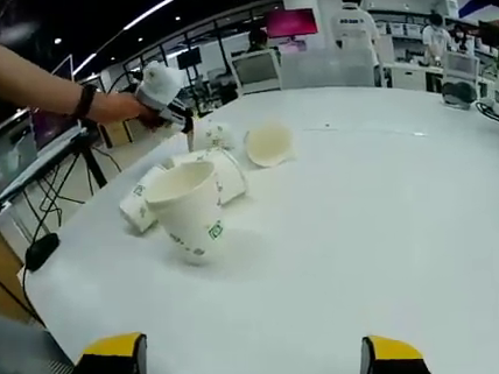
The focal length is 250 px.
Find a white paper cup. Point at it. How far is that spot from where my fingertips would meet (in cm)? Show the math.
Where the fingertips would meet: at (271, 320), depth ≈ 12.8 cm
White paper cup: at (269, 141), depth ≈ 38.9 cm
Forward = object depth - fingertip depth = 38.9 - 12.8 = 26.1 cm
Right of the fingertips ≈ 1.9 cm
Down from the fingertips ≈ -18.5 cm
Distance = √(forward² + right² + down²) = √(26.1² + 1.9² + (-18.5)²) = 32.0 cm
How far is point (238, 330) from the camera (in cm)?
18.9
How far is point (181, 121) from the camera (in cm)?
44.5
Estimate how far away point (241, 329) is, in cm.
18.8
